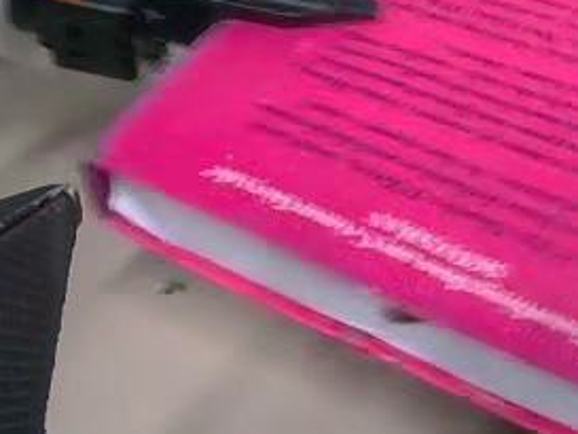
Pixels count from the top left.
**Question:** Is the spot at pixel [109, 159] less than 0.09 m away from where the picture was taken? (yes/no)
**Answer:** no

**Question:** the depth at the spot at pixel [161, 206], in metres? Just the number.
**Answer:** 0.22

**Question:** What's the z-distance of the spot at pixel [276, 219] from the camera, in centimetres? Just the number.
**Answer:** 21

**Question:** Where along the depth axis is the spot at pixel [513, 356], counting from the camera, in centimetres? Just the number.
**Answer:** 19

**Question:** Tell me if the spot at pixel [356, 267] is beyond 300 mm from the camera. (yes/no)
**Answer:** no

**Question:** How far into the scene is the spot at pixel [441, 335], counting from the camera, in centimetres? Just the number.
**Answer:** 20

